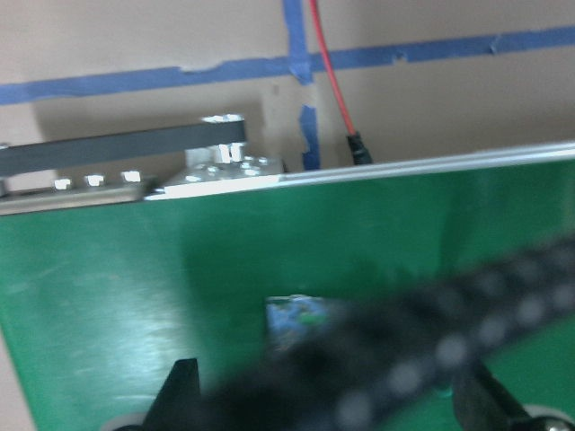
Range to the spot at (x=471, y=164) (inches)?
6.6
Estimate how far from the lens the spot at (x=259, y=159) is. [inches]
8.1
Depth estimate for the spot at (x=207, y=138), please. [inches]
7.3
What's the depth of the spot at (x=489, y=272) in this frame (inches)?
5.6
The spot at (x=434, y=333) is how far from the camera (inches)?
4.8
